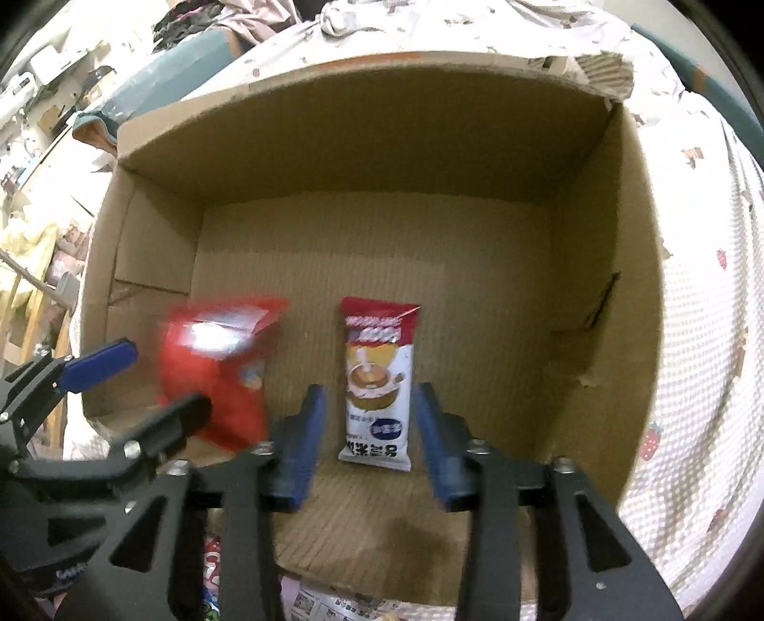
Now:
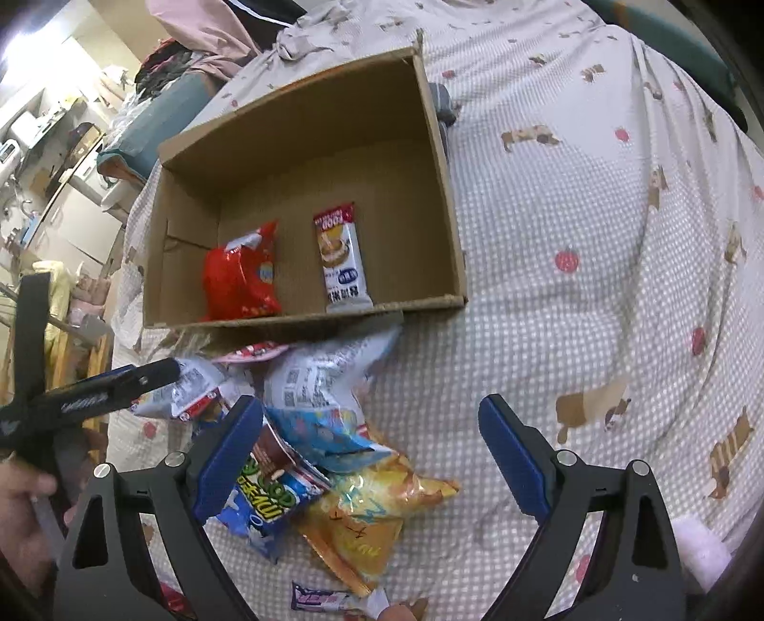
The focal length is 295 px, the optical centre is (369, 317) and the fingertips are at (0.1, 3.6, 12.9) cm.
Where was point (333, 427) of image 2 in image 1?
out of view
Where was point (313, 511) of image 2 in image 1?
out of view
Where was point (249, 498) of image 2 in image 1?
out of view
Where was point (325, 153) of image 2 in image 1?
[379, 188]
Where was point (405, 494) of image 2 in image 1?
out of view
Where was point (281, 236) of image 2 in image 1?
[285, 316]
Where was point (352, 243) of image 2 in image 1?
[405, 379]
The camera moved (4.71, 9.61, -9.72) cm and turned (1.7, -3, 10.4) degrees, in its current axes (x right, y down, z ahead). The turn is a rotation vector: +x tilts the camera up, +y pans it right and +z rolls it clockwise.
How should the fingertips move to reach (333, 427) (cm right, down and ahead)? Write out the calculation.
Match in image 1: out of view, so can't triangulate
Depth by eye ≈ 15.5 cm
Right of the camera ≈ -2.0 cm
Down from the camera ≈ 6.1 cm
From the fingertips = (right, down, depth) - fingertips = (-2.0, 6.1, 15.5) - (0.1, 3.6, 12.9) = (-2.1, 2.5, 2.6) cm
If I closed now, would that point be between the fingertips? no
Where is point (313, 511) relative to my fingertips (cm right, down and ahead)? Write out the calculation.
Match in image 1: out of view, so can't triangulate
Depth by eye ≈ 16.0 cm
Right of the camera ≈ -3.7 cm
Down from the camera ≈ 12.7 cm
From the fingertips = (right, down, depth) - fingertips = (-3.7, 12.7, 16.0) - (0.1, 3.6, 12.9) = (-3.8, 9.1, 3.1) cm
If I closed now, would that point be between the fingertips? no
